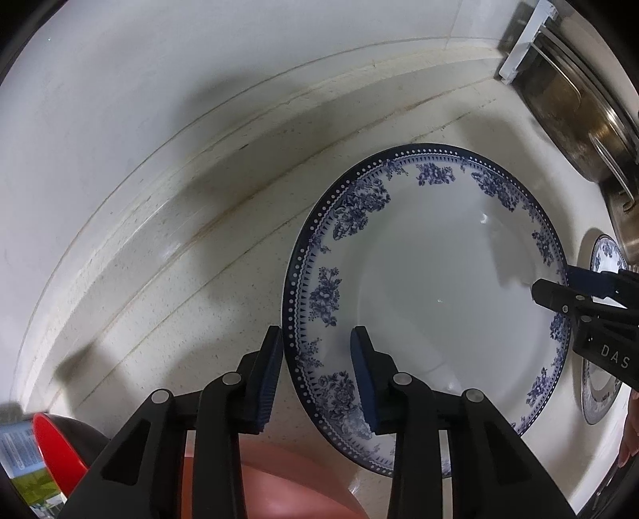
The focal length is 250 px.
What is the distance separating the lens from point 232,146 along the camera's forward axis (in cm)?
10.0

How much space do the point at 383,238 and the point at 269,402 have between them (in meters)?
0.098

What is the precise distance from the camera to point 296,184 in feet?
0.464

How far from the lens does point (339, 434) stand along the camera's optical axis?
0.338 feet

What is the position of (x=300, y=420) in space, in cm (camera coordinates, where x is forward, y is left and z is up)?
(11.6, 0.9, -8.1)

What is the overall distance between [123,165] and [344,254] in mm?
115

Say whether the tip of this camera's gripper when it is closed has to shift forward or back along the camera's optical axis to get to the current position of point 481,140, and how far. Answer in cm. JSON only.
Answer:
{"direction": "forward", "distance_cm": 2.0}

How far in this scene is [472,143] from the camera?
0.490 ft

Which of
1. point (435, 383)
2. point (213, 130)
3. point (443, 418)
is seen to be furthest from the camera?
point (435, 383)

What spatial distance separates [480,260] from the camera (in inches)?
5.10

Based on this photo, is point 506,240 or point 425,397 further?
point 506,240

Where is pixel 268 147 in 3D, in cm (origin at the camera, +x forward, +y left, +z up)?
(11.4, 2.5, 6.4)

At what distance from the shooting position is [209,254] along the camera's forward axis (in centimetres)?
13.4

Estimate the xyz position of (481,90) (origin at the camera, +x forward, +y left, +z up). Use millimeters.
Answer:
(167, -180, 198)

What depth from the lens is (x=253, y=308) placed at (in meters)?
0.128

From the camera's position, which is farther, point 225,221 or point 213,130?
point 225,221

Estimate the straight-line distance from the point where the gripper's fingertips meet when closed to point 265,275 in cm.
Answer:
4.3

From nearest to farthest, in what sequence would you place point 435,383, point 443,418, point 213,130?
point 443,418, point 213,130, point 435,383

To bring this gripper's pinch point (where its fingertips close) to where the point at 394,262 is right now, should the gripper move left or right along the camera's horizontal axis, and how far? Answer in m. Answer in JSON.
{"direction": "right", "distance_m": 0.042}

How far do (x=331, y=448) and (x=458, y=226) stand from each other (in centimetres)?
15.1

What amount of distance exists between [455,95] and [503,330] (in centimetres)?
20.9

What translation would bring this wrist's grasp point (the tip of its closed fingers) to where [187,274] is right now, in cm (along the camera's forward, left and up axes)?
(0.1, 7.7, 3.3)

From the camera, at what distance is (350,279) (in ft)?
0.407

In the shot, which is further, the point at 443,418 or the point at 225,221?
the point at 225,221

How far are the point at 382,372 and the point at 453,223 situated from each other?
0.103 m

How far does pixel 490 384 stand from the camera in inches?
4.54

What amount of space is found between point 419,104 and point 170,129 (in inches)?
7.23
